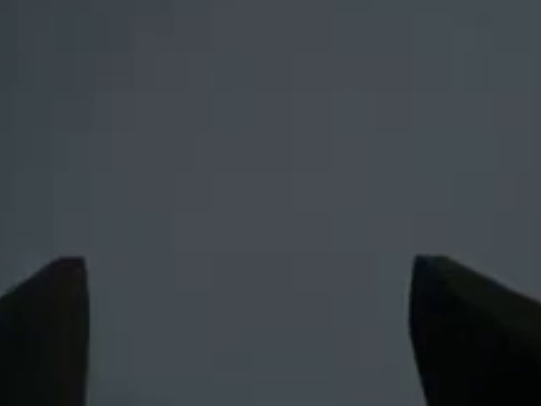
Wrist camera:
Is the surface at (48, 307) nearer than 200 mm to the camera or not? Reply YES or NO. YES
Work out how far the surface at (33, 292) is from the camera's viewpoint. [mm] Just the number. 87
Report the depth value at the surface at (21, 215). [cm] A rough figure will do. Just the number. 17
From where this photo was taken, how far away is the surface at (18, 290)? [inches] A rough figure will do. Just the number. 4
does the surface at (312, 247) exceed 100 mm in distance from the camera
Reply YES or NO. YES
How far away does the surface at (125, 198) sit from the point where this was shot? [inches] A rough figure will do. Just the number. 7
